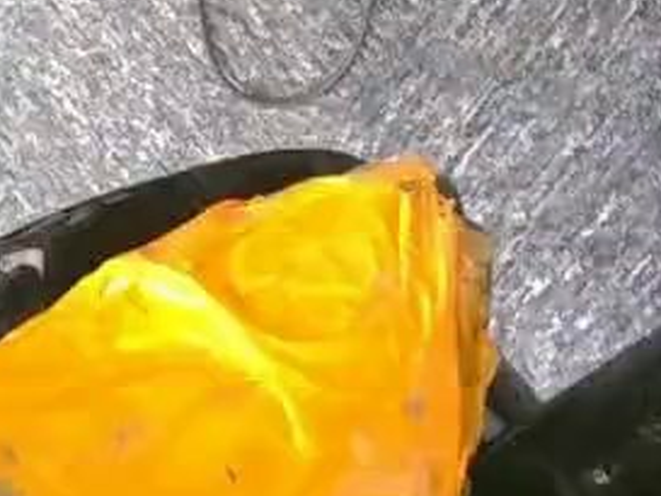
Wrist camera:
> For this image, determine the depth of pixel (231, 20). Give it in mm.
Around 722 millimetres.
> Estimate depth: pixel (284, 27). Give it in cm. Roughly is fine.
Around 70 centimetres.
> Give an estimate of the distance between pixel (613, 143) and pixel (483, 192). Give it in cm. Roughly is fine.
Around 8 centimetres.
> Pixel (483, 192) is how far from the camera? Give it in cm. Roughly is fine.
Around 64 centimetres.
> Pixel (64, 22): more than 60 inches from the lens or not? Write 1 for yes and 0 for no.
0
